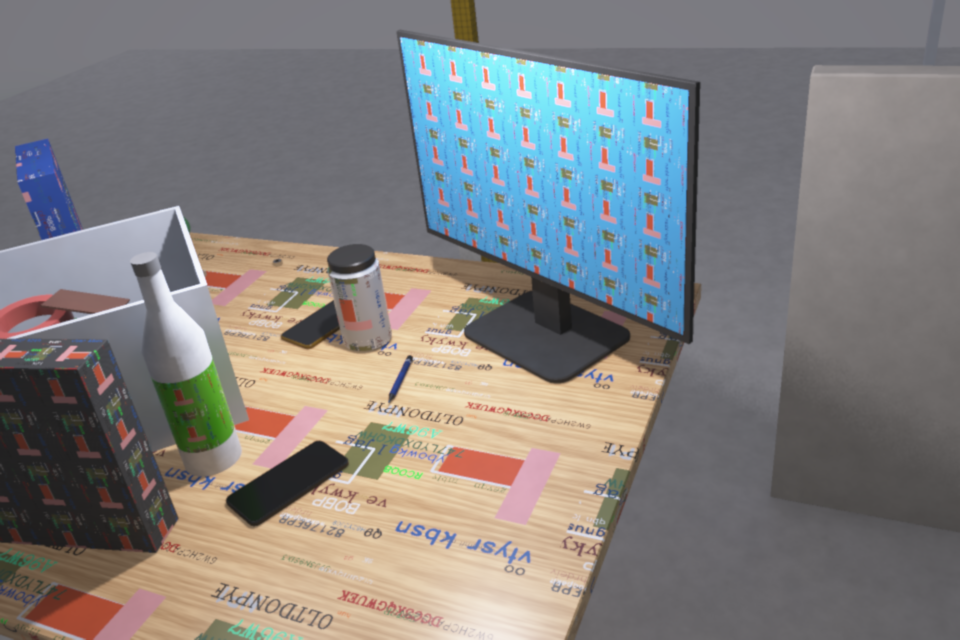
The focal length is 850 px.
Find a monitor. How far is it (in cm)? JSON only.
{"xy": [559, 192], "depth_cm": 114.0}
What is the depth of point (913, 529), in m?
1.85
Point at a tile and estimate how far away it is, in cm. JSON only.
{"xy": [83, 302], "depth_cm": 118.2}
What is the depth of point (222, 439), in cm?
109.9
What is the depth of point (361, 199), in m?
3.75
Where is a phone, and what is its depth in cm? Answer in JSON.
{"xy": [313, 328], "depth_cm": 138.7}
